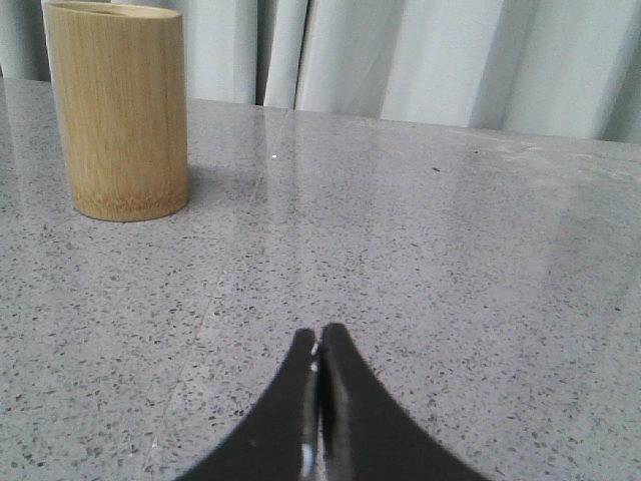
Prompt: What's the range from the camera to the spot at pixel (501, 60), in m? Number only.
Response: 0.644

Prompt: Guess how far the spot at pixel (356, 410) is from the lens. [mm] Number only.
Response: 77

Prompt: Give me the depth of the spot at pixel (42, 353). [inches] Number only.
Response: 8.5

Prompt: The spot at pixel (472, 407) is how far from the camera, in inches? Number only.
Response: 8.4

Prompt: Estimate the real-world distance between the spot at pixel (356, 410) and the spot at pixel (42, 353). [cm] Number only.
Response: 18.9

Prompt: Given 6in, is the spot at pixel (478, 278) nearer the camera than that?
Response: no

